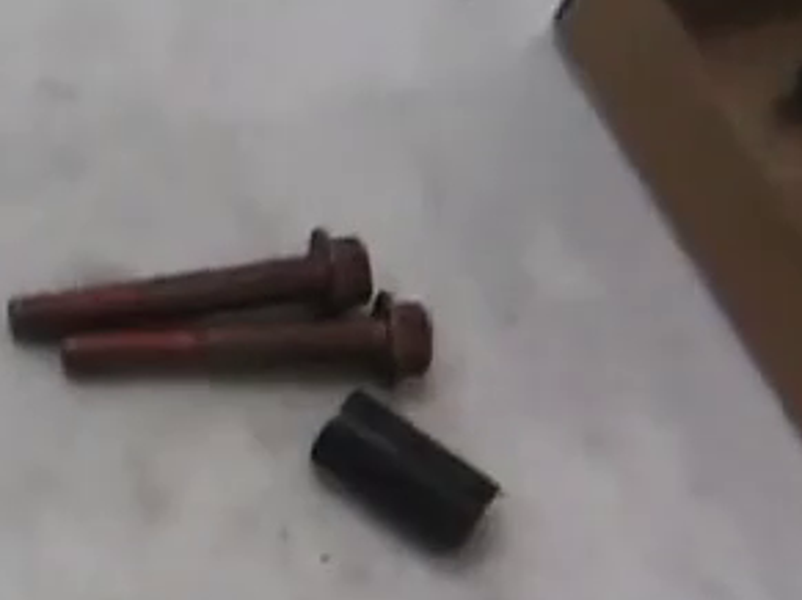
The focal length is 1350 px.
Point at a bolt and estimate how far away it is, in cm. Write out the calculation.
Location: (329, 279)
Opposite edges: (12, 300), (366, 268)
Size in pixels = √((366 − 12)² + (300 − 268)²) = 355 px
True size ≈ 7.2 cm
Distance from the camera = focal length × true size / size in pixels = 1350 × 7.2 / 355 = 27.4 cm
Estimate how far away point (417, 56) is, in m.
0.32
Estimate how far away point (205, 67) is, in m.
0.31
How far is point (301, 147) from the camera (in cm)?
30.6
